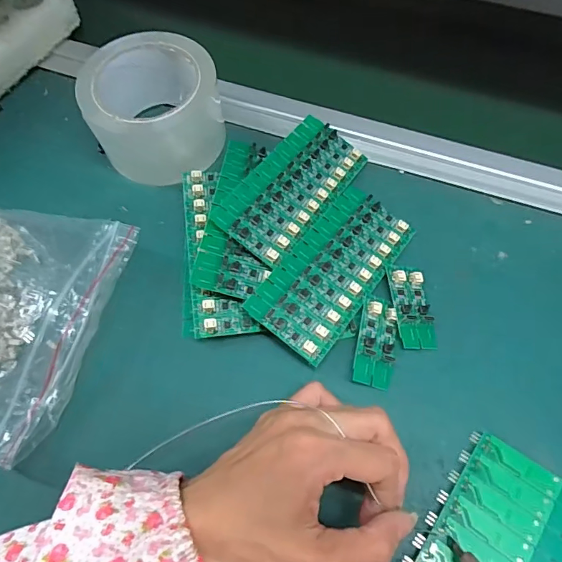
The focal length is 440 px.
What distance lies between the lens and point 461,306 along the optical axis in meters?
0.318

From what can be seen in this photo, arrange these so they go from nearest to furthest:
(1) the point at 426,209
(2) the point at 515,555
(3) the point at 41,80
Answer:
(2) the point at 515,555
(1) the point at 426,209
(3) the point at 41,80

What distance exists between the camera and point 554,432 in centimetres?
27.8

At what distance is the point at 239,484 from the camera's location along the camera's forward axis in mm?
211

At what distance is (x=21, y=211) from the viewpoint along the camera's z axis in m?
0.350

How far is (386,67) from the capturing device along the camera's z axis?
0.522 m

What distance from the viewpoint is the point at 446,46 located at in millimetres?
496

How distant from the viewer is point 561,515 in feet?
0.816

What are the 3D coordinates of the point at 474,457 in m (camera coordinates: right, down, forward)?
(0.118, 0.107, 0.269)

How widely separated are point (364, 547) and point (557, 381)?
0.179 m

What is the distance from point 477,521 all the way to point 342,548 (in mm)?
97

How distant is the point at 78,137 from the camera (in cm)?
40.0

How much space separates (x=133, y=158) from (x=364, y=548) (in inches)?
12.38

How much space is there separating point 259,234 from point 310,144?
0.096m

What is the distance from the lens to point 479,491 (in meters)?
0.259

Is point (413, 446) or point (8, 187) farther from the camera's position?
point (8, 187)

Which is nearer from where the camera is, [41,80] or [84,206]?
[84,206]

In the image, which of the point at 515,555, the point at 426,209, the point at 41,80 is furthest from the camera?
the point at 41,80

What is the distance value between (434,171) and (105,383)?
1.004ft

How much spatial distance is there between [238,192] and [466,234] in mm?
179

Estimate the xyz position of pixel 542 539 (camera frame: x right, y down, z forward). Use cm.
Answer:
(14.4, 14.2, 24.4)

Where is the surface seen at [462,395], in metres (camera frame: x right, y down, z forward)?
(0.119, 0.075, 0.292)
